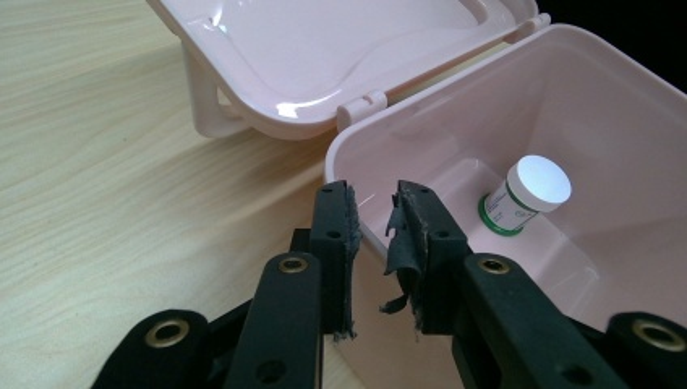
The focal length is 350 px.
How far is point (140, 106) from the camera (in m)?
0.271
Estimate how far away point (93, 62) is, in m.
0.284
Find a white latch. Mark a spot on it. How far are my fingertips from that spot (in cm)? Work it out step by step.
Where the fingertips would meet: pixel (373, 217), depth: about 11.4 cm
White latch: pixel (368, 104), depth: about 11.9 cm
Ahead = object depth - fingertip depth = 11.9 - 11.4 = 0.5 cm
Right of the fingertips: about -0.1 cm
Down from the fingertips: about -3.8 cm
Straight-line distance = sqrt(ahead^2 + right^2 + down^2) = sqrt(0.5^2 + (-0.1)^2 + (-3.8)^2) = 3.8 cm
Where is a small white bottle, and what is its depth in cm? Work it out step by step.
Position in the image: (535, 190)
Edges: (493, 230), (557, 166)
Size in the image = sqrt((557 - 493)^2 + (230 - 166)^2) = 91 px
True size: about 6.4 cm
Distance from the camera = focal length * true size / size in the image = 350 * 6.4 / 91 = 24.6 cm
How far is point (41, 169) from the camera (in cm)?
22.7
